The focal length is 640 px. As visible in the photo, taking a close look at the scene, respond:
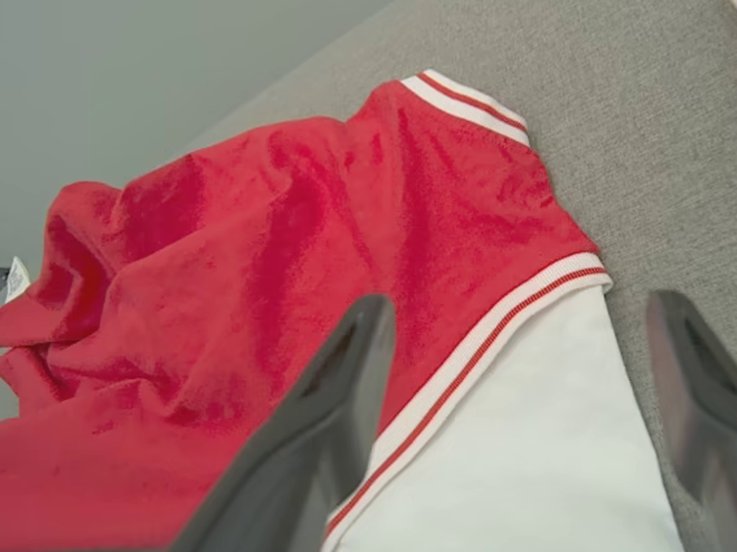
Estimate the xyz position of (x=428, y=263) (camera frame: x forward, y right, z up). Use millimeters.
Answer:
(270, 25, 5)

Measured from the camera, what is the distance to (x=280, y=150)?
0.35 meters

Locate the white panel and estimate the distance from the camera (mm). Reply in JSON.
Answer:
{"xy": [524, 483], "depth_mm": 208}

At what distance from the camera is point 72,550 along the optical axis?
13.75 inches

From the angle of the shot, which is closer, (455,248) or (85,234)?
(455,248)

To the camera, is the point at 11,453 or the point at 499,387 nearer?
the point at 499,387

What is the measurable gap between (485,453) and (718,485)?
0.15m

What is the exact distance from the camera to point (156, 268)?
346mm

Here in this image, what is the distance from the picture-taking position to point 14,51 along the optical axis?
0.91 metres

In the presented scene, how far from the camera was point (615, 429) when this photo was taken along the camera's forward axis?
19.7 cm

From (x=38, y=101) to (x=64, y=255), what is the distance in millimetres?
673

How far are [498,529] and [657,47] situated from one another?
204 mm

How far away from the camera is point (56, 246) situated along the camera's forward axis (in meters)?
0.40

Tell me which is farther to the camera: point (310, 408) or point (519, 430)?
point (519, 430)

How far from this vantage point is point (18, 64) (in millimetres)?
925

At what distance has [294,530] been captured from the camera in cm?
7.5

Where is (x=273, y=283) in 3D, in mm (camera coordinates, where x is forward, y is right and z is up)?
(319, -43, -4)

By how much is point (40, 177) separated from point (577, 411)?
1.07m
